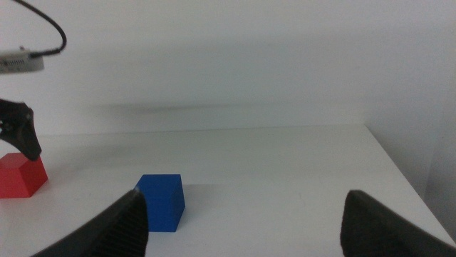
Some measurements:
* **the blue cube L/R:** left
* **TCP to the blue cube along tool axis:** 24.1 cm
